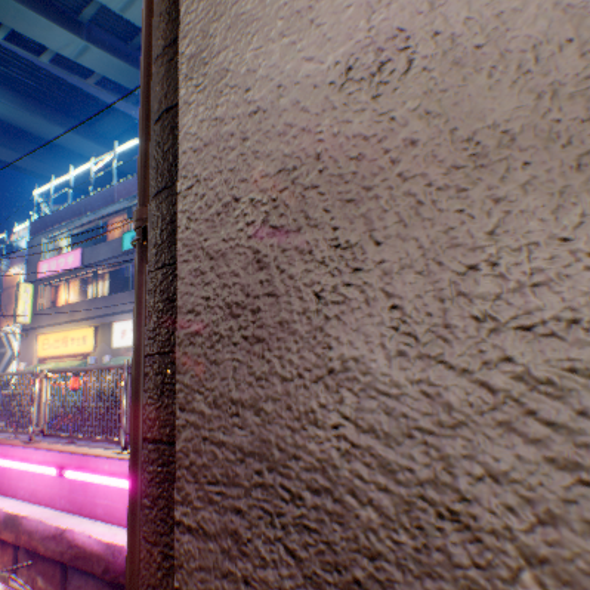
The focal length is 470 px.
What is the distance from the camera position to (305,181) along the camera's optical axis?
132cm

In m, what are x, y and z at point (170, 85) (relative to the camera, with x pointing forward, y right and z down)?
(2.32, -0.64, -1.07)

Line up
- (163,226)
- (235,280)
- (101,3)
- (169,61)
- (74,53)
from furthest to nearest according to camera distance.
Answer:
(74,53) > (101,3) > (169,61) > (163,226) > (235,280)

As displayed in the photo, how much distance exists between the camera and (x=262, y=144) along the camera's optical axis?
143cm

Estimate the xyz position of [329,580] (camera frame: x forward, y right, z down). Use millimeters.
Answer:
(1128, 70, 658)

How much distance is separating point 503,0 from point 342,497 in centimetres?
118

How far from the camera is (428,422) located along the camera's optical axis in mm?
1069

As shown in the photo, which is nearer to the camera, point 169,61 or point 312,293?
point 312,293

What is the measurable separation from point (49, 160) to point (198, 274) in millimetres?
50769

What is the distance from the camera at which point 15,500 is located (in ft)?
22.1

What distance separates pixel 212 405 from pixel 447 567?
2.27ft

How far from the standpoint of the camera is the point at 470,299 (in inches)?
41.8

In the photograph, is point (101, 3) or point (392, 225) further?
point (101, 3)

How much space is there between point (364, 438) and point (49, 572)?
6599 millimetres

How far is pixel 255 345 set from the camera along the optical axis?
1331mm

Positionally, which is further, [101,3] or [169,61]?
[101,3]

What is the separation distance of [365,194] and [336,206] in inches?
3.2

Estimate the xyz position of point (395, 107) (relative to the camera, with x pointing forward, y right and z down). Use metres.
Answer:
(1.22, 0.24, -0.47)

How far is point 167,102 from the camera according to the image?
2.32 m

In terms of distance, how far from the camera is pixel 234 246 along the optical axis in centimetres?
142

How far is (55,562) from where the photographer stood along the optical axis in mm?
5755

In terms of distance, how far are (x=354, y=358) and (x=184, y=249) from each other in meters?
0.69

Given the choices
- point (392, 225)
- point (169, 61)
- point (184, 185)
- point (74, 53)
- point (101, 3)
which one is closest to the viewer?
point (392, 225)
